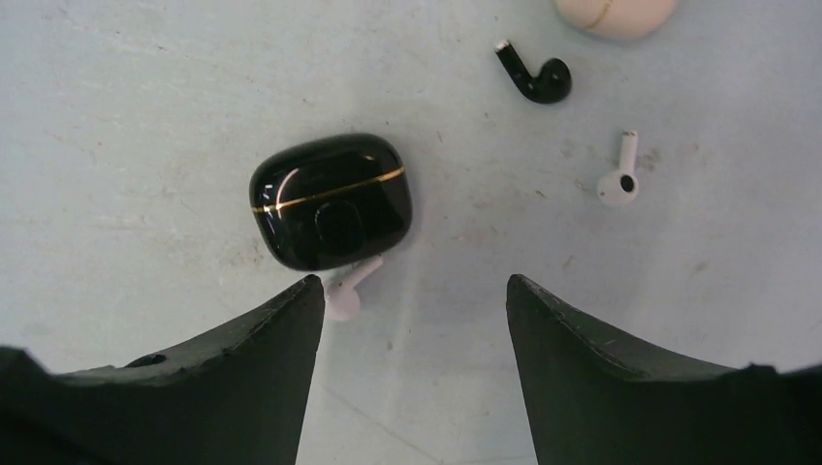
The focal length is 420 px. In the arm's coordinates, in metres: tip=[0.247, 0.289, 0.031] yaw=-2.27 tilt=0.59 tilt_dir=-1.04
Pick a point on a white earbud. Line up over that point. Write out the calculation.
White earbud: at (617, 188)
Where the gripper would land: (399, 256)
Gap right in the picture ≈ 0.088 m
Gap up in the picture ≈ 0.028 m
Picture right, in the arm's axes = (cos(yaw), sin(yaw)) = (cos(-2.27), sin(-2.27)) = (-0.644, -0.765)
Picture up, in the arm's axes = (-sin(yaw), cos(yaw)) = (0.765, -0.644)
Move = gap right * picture right + gap up * picture up = 0.088 * (-0.644, -0.765) + 0.028 * (0.765, -0.644) = (-0.035, -0.085) m
New position = tip + move = (0.247, 0.289) + (-0.035, -0.085) = (0.212, 0.204) m
Length of the move = sqrt((-0.035)^2 + (-0.085)^2) = 0.092 m
Lined up already (within 0.02 m)? 0.092 >= 0.02, so no
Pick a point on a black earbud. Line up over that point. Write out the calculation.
Black earbud: at (546, 89)
Where the gripper would land: (399, 256)
Gap right in the picture ≈ 0.053 m
Gap up in the picture ≈ 0.066 m
Picture right, in the arm's axes = (cos(yaw), sin(yaw)) = (cos(-2.27), sin(-2.27)) = (-0.644, -0.765)
Picture up, in the arm's axes = (-sin(yaw), cos(yaw)) = (0.765, -0.644)
Move = gap right * picture right + gap up * picture up = 0.053 * (-0.644, -0.765) + 0.066 * (0.765, -0.644) = (0.016, -0.083) m
New position = tip + move = (0.247, 0.289) + (0.016, -0.083) = (0.263, 0.206) m
Length of the move = sqrt(0.016^2 + (-0.083)^2) = 0.085 m
Lined up already (within 0.02 m)? 0.085 >= 0.02, so no
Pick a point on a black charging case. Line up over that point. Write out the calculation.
Black charging case: at (330, 186)
Where the gripper would land: (399, 256)
Gap right in the picture ≈ -0.026 m
Gap up in the picture ≈ 0.037 m
Picture right, in the arm's axes = (cos(yaw), sin(yaw)) = (cos(-2.27), sin(-2.27)) = (-0.644, -0.765)
Picture up, in the arm's axes = (-sin(yaw), cos(yaw)) = (0.765, -0.644)
Move = gap right * picture right + gap up * picture up = -0.026 * (-0.644, -0.765) + 0.037 * (0.765, -0.644) = (0.045, -0.004) m
New position = tip + move = (0.247, 0.289) + (0.045, -0.004) = (0.292, 0.285) m
Length of the move = sqrt(0.045^2 + (-0.004)^2) = 0.045 m
Lined up already (within 0.02 m)? 0.045 >= 0.02, so no
